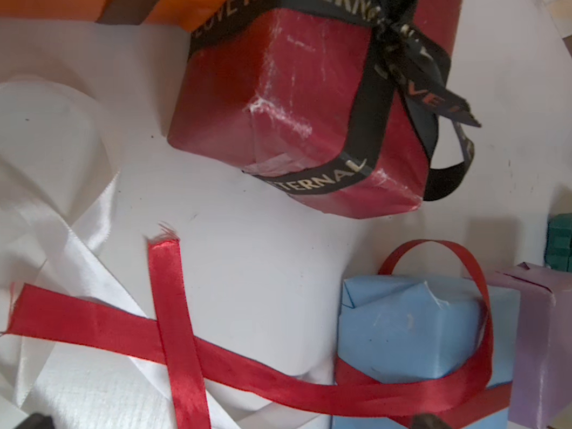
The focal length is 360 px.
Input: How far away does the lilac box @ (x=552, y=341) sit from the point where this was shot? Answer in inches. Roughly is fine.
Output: That's 15 inches.
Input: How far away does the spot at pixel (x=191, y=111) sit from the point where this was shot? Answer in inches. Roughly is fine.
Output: That's 7 inches.
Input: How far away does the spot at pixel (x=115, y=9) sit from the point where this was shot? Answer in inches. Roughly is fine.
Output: That's 6 inches.
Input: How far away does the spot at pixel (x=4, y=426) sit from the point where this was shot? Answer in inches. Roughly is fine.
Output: That's 6 inches.
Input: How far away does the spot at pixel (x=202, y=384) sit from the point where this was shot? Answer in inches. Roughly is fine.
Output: That's 8 inches.
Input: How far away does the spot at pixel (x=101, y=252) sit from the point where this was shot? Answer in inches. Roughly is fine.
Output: That's 7 inches.
